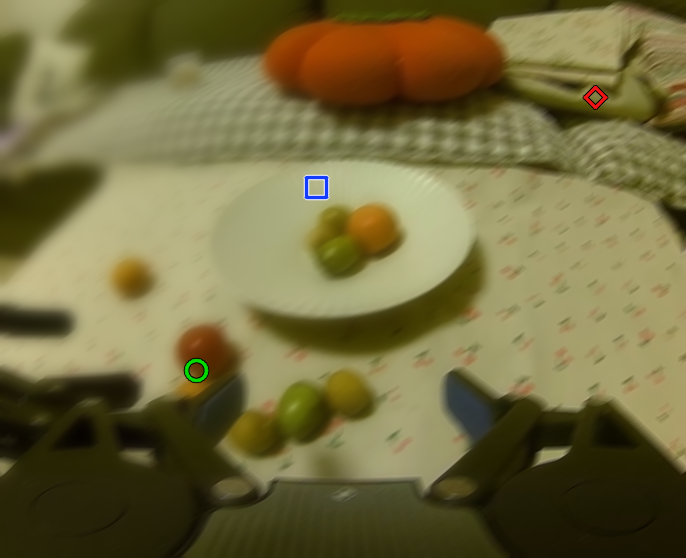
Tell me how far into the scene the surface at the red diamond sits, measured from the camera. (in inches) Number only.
17.3
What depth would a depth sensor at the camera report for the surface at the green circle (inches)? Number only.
9.1
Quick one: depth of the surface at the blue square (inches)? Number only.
14.4
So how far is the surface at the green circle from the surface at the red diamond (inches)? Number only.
24.7
